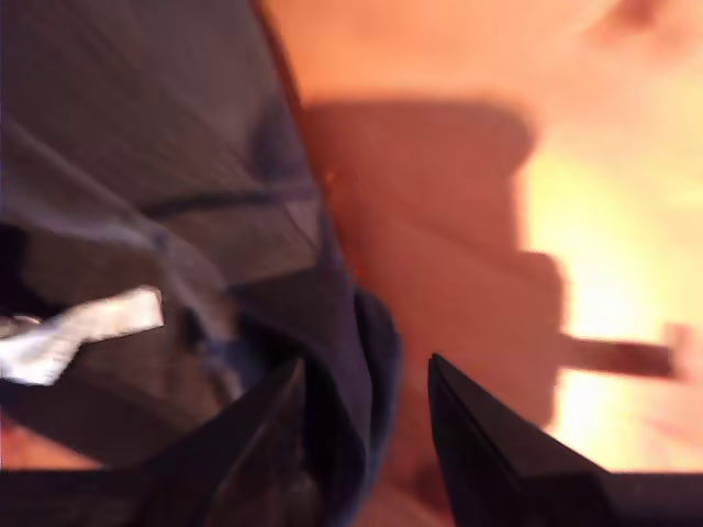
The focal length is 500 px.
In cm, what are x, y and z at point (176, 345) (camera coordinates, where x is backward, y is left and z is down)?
(-22.6, 8.2, 3.7)

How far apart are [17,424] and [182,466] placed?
22.0 cm

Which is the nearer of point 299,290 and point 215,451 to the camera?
point 215,451

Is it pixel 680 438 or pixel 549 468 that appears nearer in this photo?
pixel 549 468

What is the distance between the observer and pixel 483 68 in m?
0.199

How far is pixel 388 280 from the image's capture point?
8.05 inches

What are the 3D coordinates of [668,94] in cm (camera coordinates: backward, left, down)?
(-18.2, -11.2, -6.1)

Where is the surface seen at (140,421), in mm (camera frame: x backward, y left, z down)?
(-228, 99, 72)

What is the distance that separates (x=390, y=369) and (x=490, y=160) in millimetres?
91

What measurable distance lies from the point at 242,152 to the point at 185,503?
0.173m

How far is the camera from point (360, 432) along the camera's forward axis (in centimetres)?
19.3

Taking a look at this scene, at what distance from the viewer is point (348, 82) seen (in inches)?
8.40

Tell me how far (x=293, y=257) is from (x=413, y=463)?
0.096 meters

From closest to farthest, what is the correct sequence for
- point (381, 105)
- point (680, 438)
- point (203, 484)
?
1. point (203, 484)
2. point (680, 438)
3. point (381, 105)

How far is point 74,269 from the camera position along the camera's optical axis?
23.2 cm

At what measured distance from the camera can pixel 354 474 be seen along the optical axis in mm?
196

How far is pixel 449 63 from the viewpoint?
0.203 m

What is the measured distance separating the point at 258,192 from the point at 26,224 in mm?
112

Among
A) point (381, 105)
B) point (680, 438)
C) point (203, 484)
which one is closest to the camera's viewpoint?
point (203, 484)

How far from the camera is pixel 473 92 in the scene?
200 millimetres

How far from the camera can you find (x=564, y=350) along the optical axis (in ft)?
0.609

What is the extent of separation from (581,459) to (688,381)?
0.121m
